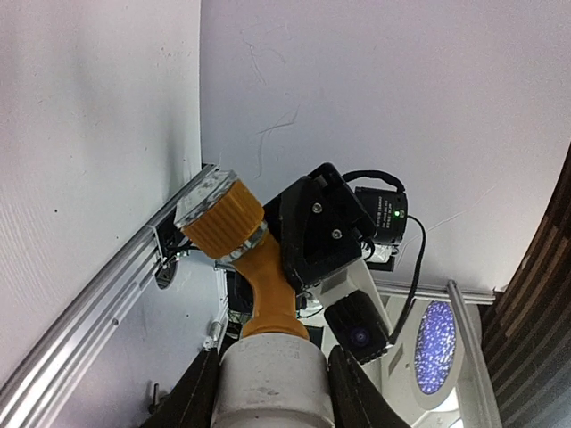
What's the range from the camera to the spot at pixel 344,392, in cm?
7.2 cm
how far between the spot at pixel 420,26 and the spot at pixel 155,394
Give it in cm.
98.0 cm
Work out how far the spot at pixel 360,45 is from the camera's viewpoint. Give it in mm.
569 mm
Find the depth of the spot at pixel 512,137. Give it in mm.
575 mm
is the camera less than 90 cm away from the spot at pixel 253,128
Yes
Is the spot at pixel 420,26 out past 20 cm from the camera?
Yes
